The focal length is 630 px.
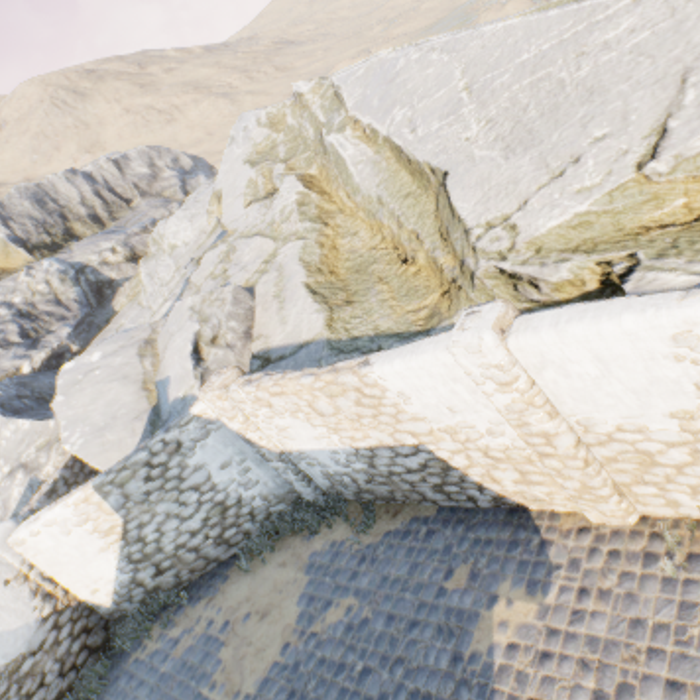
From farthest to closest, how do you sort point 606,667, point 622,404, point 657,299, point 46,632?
point 46,632 > point 606,667 > point 622,404 > point 657,299

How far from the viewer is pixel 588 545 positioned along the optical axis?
8032 mm

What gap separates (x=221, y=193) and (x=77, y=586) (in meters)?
12.4

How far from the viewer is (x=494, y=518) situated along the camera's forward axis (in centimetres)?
951

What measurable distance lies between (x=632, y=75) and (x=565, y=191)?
75.8 inches

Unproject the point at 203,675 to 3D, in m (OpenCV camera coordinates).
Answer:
(-2.27, 5.18, 11.93)

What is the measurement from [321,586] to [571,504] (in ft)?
15.5

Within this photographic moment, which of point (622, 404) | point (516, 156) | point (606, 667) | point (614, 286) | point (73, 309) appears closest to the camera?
point (622, 404)

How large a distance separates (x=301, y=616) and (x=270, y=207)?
1025cm

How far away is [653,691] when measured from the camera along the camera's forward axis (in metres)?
6.44

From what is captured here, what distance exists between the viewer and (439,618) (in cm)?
902

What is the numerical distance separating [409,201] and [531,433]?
652 cm

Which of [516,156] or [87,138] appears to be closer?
[516,156]

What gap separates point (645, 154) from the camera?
7.47 meters

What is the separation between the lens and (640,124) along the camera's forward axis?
25.2 feet

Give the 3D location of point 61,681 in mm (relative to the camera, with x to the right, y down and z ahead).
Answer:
(-5359, 6121, 14287)

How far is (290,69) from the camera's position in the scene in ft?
231

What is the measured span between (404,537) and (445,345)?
14.3ft

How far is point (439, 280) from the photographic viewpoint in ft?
38.0

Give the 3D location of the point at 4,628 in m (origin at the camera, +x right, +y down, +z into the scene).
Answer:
(-6.28, 4.96, 13.84)

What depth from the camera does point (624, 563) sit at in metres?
7.53

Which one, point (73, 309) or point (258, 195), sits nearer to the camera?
point (258, 195)
